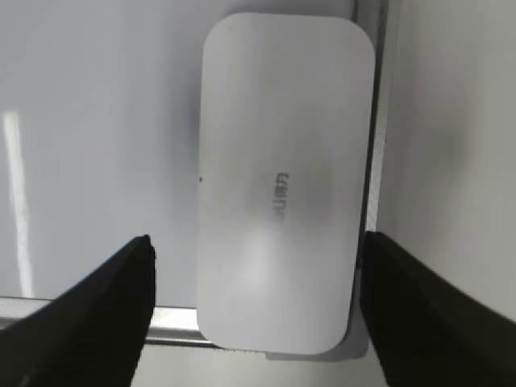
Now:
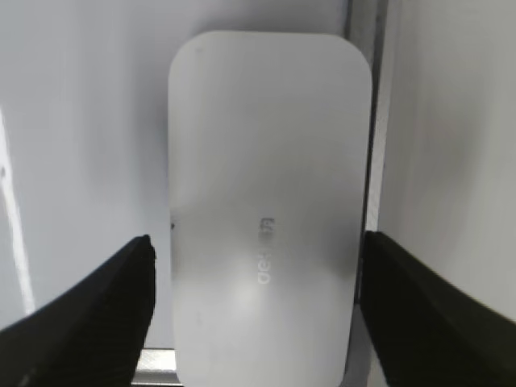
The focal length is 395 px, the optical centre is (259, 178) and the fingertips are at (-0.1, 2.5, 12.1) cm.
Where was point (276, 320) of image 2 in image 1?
[285, 276]
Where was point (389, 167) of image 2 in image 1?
[389, 159]
